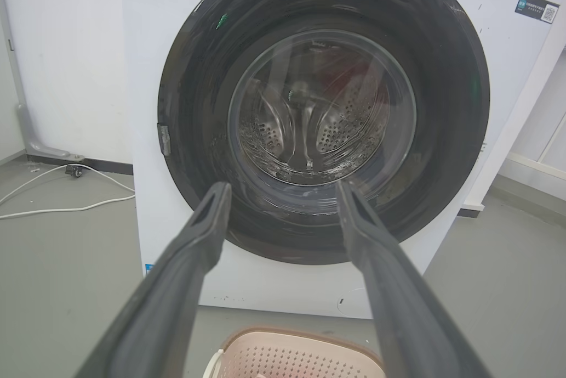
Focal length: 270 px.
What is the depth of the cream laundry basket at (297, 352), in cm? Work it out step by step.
True span ≈ 26.1 cm
Edges: (217, 352), (372, 352)
Span in the image = 372 - 217 = 155 px
Depth = focal length * true span / span in the image = 270 * 26.1 / 155 = 45.5 cm
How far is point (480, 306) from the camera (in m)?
0.792
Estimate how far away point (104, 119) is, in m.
1.020
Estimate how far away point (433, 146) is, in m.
0.424
